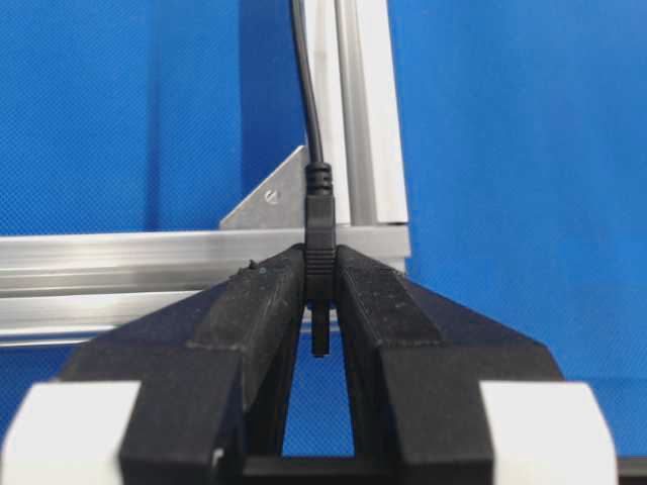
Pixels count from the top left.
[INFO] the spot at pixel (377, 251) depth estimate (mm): 208
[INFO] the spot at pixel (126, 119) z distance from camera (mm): 237
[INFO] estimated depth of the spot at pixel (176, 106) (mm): 241
